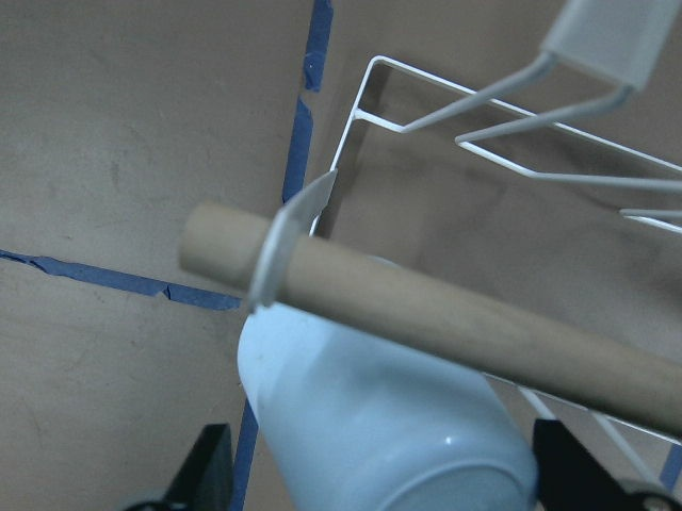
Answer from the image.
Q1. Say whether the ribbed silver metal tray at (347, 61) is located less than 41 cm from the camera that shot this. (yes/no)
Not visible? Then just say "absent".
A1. absent

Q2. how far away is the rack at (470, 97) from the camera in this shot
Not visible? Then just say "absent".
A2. 23.9 cm

